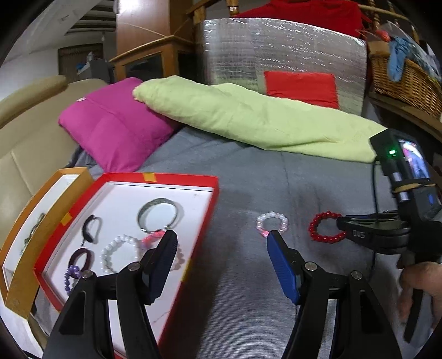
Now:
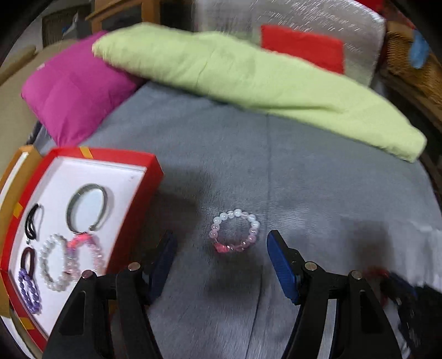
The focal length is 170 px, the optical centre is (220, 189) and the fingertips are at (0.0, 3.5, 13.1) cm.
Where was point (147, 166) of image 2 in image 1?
[212, 186]
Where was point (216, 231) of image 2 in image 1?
[261, 224]
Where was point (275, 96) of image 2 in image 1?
[286, 136]
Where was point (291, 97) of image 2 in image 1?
[298, 135]
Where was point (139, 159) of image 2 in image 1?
[204, 181]
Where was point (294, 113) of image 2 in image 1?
[301, 148]
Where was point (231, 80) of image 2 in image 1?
[253, 127]
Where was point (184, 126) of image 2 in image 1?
[223, 163]
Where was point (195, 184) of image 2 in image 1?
[240, 199]
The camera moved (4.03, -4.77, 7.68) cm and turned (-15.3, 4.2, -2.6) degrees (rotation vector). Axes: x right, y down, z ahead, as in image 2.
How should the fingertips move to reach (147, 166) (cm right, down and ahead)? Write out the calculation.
In image 1: (212, 186)
Lens distortion: too large to triangulate
Estimated depth ≈ 13.7 cm
Right of the camera ≈ -6.3 cm
Down from the camera ≈ -2.0 cm
Offset = (right, down, depth) − fingertips = (-6.3, -2.0, 13.7) − (0.0, 3.5, 13.1) = (-6.3, -5.5, 0.6) cm
Between the fingers? no
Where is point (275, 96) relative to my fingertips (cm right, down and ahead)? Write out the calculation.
In image 1: (286, 136)
Lens distortion: too large to triangulate
Estimated depth ≈ 25.3 cm
Right of the camera ≈ 9.6 cm
Down from the camera ≈ -16.3 cm
Offset = (right, down, depth) − fingertips = (9.6, -16.3, 25.3) − (0.0, 3.5, 13.1) = (9.6, -19.8, 12.2) cm
Between the fingers? no
